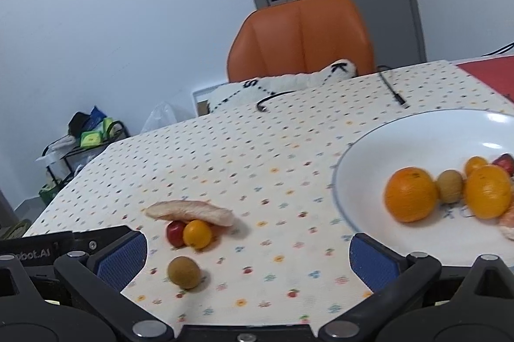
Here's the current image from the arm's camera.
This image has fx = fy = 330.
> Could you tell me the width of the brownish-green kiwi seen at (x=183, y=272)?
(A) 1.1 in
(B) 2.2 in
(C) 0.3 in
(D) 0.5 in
A
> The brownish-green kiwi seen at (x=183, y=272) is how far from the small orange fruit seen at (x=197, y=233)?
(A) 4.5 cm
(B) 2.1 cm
A
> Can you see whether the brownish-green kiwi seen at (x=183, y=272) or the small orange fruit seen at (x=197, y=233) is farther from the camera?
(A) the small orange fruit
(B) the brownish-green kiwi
A
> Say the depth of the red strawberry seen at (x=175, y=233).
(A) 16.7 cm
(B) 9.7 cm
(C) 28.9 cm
C
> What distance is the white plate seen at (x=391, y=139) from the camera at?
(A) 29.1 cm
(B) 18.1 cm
A
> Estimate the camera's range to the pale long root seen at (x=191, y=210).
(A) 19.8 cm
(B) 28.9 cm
B
